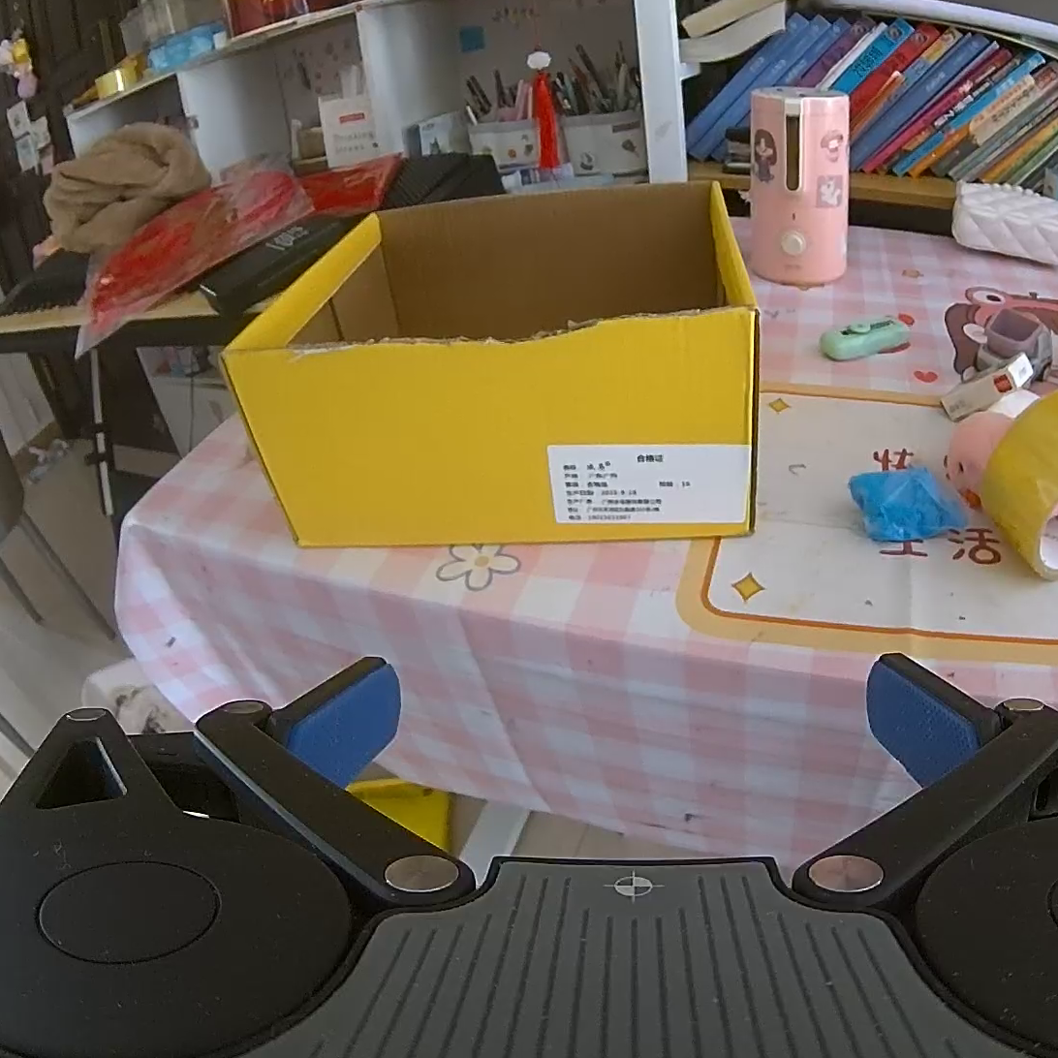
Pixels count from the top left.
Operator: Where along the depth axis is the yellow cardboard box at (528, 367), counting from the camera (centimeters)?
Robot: Depth: 29.0 cm.
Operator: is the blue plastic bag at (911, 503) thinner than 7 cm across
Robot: yes
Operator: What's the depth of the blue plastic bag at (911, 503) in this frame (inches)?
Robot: It's 12.8 in away.
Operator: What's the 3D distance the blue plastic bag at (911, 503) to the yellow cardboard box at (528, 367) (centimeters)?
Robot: Around 18.6 cm, point to point.
